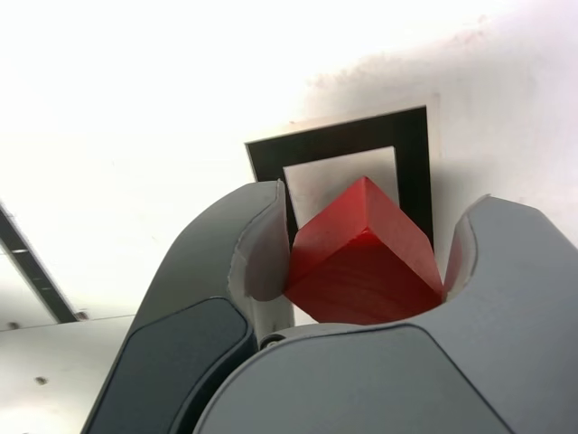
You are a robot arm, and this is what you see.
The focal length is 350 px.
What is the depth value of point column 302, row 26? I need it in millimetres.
167
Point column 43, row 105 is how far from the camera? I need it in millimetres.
196
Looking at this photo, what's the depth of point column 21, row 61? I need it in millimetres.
185
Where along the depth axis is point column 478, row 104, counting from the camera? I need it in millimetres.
177
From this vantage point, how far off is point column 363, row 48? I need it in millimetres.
170
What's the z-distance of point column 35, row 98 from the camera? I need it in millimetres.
194
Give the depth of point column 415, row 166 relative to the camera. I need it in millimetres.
195
